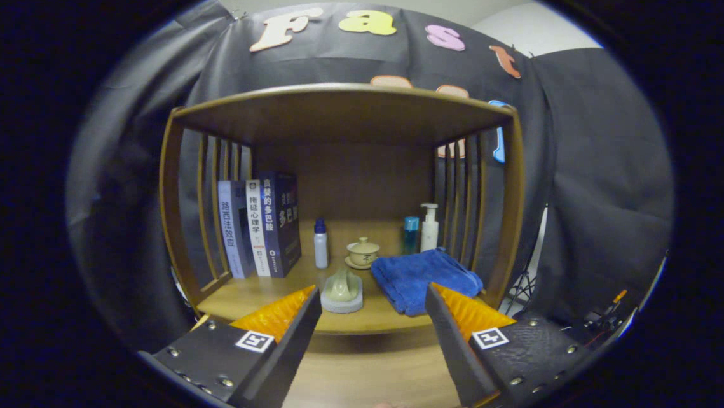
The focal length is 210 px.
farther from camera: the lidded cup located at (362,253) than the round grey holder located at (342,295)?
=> Yes
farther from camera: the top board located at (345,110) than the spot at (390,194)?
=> No
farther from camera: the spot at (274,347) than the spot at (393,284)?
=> No
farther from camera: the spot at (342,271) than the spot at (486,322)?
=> Yes
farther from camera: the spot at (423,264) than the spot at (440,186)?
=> No
